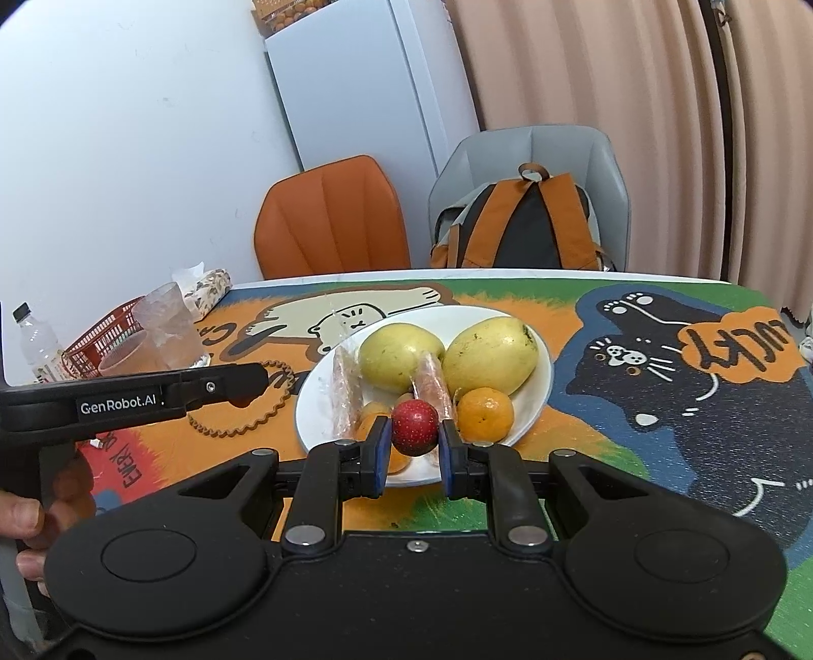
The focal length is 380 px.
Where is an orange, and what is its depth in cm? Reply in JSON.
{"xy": [483, 408], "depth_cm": 24.2}
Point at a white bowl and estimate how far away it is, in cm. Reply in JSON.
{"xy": [444, 322], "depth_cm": 36.6}
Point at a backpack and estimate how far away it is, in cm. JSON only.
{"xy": [529, 221], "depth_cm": 69.4}
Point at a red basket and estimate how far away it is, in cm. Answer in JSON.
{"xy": [114, 324], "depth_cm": 60.2}
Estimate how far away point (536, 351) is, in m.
0.27
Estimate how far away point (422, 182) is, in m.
1.09
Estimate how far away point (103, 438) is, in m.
0.39
